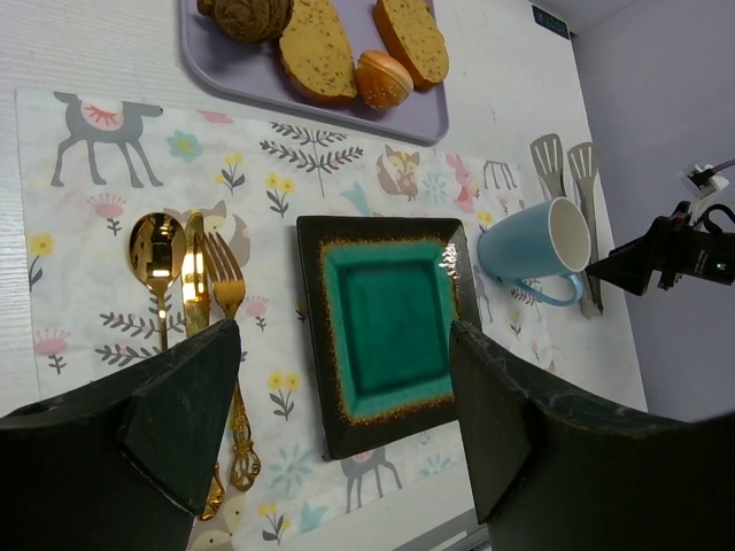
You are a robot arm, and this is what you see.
### Give me the fingertip distance to the smooth lilac tray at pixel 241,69.
The gap is 13.1 inches.

### Should the end effector go left or right so it's aligned with the glossy teal plate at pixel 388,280?
Right.

### Please report the distance between the fingertips and the slice at pixel 317,60.
13.7 inches away.

### How far does the arm still need to advance before the fingertips are even with the glossy teal plate?
Approximately 7.9 inches.

